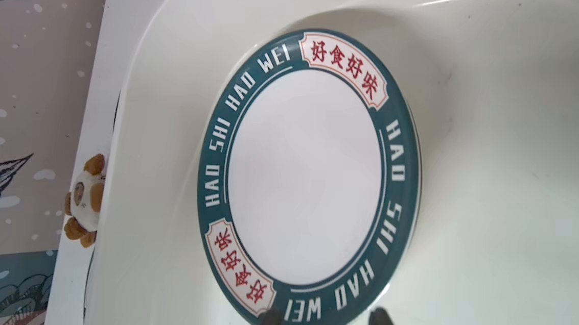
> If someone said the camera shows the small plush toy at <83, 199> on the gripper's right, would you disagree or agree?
disagree
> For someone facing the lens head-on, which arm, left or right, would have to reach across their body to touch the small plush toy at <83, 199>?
left
